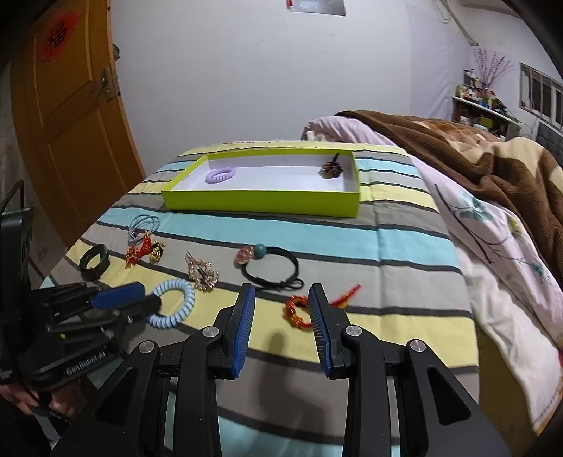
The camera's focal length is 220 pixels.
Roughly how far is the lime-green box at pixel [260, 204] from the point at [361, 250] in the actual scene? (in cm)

12.7 cm.

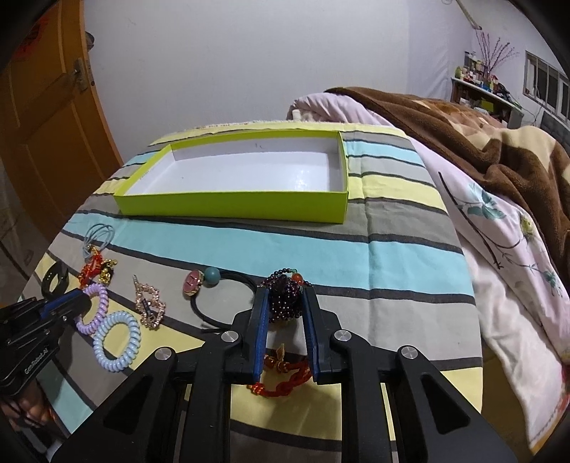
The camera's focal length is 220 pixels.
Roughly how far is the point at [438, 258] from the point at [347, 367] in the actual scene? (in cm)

14.4 cm.

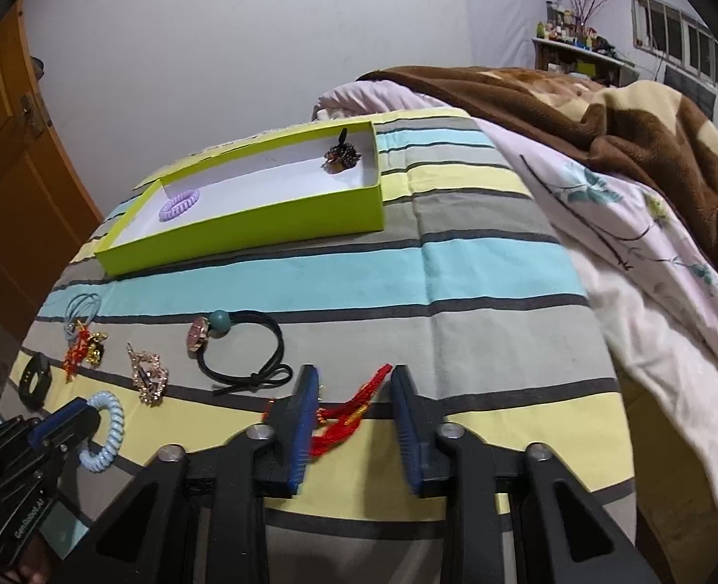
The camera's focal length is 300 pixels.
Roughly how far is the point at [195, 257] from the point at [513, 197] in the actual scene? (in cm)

25.1 cm.

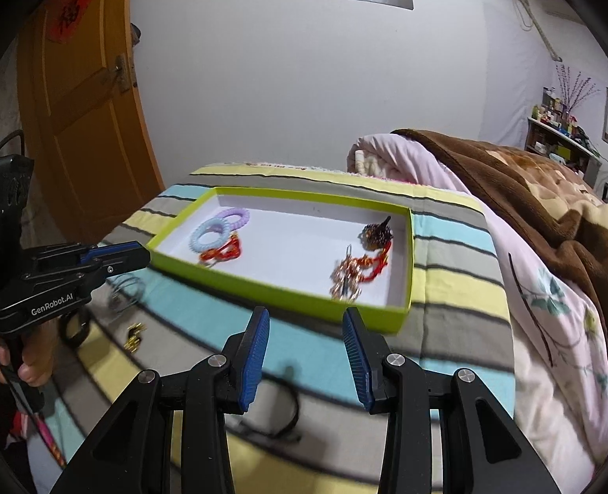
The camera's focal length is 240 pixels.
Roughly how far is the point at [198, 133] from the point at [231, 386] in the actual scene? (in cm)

134.7 cm.

